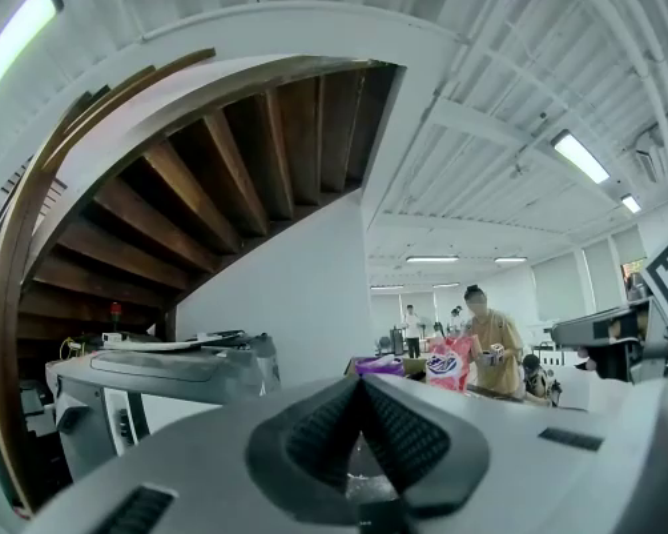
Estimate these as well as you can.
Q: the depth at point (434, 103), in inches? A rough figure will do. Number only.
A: 35
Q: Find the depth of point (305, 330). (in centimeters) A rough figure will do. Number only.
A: 156
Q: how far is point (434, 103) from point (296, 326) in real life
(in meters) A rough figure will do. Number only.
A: 1.81
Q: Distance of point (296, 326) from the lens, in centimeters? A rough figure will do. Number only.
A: 156
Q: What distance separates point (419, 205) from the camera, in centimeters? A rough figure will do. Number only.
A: 236
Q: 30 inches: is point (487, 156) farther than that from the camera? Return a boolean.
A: true
